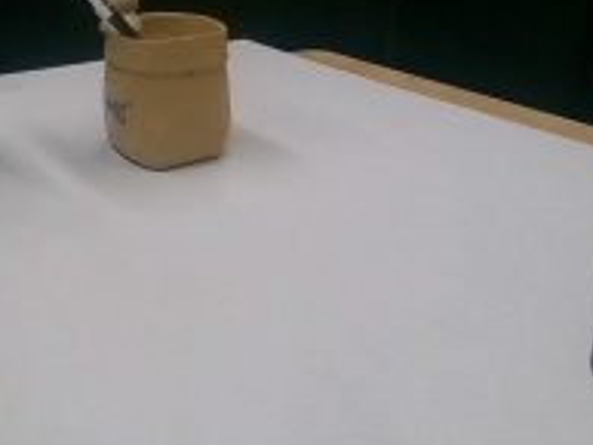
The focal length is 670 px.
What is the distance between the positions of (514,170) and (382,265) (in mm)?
147

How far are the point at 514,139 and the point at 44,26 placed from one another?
0.873m

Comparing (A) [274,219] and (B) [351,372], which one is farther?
(A) [274,219]

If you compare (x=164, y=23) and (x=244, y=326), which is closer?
(x=244, y=326)

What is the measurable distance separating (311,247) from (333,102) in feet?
0.755

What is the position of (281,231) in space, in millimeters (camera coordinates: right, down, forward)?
(-8, 4, 325)

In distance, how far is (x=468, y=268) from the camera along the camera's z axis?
0.305 m

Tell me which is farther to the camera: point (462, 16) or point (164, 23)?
point (462, 16)

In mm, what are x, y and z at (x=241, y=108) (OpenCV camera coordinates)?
(-42, -85, 494)

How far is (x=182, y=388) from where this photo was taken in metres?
0.222

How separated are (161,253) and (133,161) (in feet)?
0.355

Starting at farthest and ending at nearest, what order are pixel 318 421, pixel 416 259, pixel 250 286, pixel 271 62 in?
1. pixel 271 62
2. pixel 416 259
3. pixel 250 286
4. pixel 318 421

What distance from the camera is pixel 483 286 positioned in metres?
0.292

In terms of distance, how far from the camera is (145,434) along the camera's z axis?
0.202m

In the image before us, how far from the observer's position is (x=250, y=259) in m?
0.300

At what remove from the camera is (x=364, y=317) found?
0.872ft

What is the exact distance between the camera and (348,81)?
0.573 meters

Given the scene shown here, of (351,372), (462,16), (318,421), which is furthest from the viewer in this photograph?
(462,16)

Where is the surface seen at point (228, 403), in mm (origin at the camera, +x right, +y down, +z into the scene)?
(-22, 59, 218)

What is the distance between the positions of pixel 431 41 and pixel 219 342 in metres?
1.420

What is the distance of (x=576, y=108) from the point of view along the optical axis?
1.515 metres

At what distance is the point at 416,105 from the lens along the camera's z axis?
1.704ft

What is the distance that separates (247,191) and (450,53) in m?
1.289
